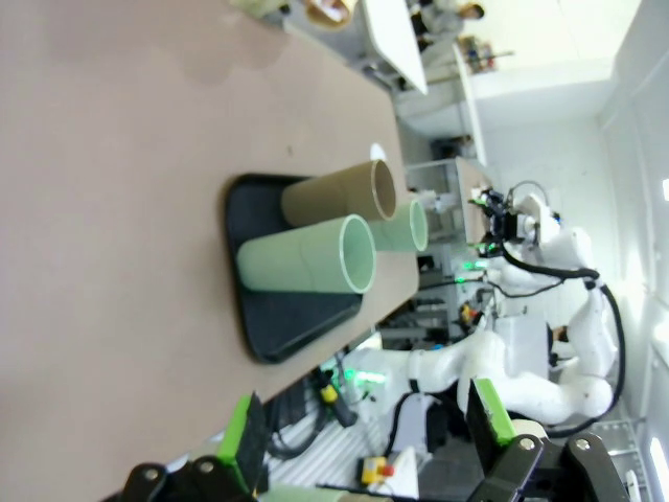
Depth to the tray seen at [261, 314], please. I need it in centimeters. No need to be exact. Use a full sentence. -> Measured from the camera, the tray seen at [261, 314] is 51 cm away.
Say how far the surface at [306, 452] is from the tray seen at [261, 314]. I need it in centimeters. No need to be exact. Use a full sentence. -> The surface at [306, 452] and the tray seen at [261, 314] sit about 47 cm from each other.
Which is at a greater distance from the camera, the surface at [580, 76] or the surface at [323, 482]? Use a full sentence. -> Of the surface at [580, 76] and the surface at [323, 482], the one sitting further away is the surface at [580, 76].
What's the z-distance of the surface at [104, 438] from the camera, in centimeters? No need to be exact. Use a full sentence. -> In this image, the depth of the surface at [104, 438] is roughly 29 cm.
So how far is the surface at [323, 482] from the surface at [69, 292], in centimeters? No need to be exact. Use a full sentence. -> The Euclidean distance from the surface at [323, 482] to the surface at [69, 292] measures 80 cm.
Quick one: the surface at [413, 70] or the surface at [69, 292], which is farther out from the camera? Use a full sentence. -> As for the surface at [69, 292] and the surface at [413, 70], the farther away is the surface at [413, 70].
how far away is the surface at [193, 169] from the camera in this shot
I need it in centimeters. No need to be exact. Use a full sentence. -> Relative to the camera, the surface at [193, 169] sits at a depth of 42 cm.
Distance, the surface at [104, 438] to the surface at [413, 70], in centimeters? No need to be exact. Use a full sentence. -> Measured in 3D, the distance from the surface at [104, 438] to the surface at [413, 70] is 151 cm.
